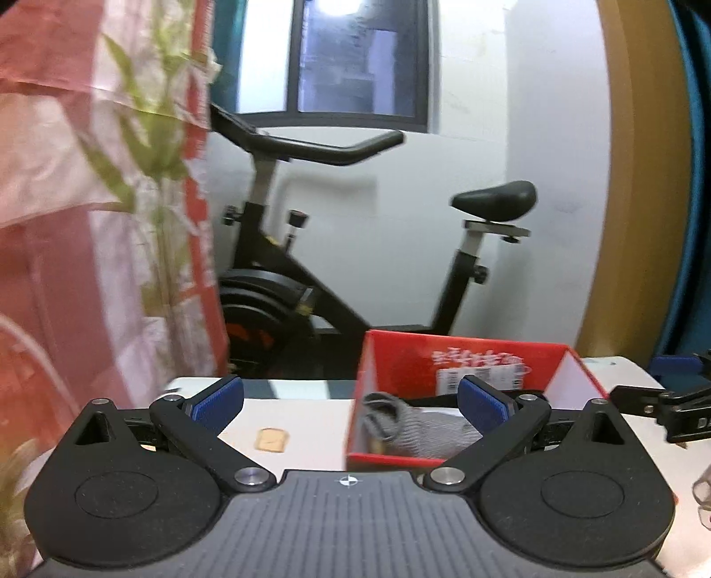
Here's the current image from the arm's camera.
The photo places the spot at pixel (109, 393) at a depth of 335 millimetres.
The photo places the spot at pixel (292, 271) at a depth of 875 millimetres.
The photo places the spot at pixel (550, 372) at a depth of 431 millimetres.
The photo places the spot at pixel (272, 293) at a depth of 869 millimetres.
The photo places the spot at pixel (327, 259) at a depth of 1156 millimetres.
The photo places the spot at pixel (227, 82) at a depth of 1057 millimetres.
